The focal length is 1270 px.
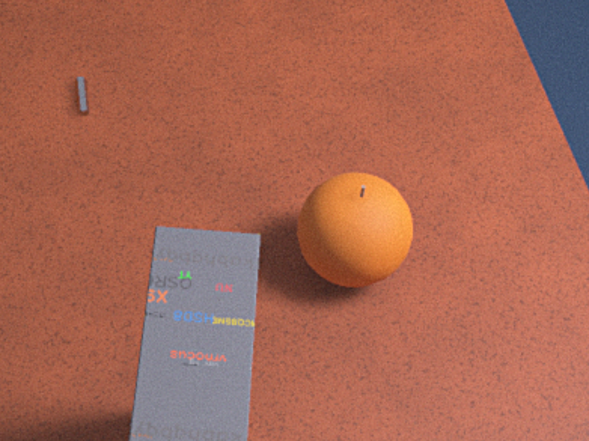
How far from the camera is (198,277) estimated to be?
2.198 ft

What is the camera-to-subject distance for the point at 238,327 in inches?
25.71

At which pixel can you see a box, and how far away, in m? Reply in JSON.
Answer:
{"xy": [190, 422], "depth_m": 0.617}

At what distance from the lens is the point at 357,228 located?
0.867 metres

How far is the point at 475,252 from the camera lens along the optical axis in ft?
3.123

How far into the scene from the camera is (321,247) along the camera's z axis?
876 millimetres

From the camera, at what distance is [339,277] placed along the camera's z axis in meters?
0.886

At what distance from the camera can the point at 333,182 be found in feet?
2.921

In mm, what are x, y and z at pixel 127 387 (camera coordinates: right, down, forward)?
(-113, 113, 854)

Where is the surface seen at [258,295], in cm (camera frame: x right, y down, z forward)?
(-2.6, 5.4, 91.0)

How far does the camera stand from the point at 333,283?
0.923 meters
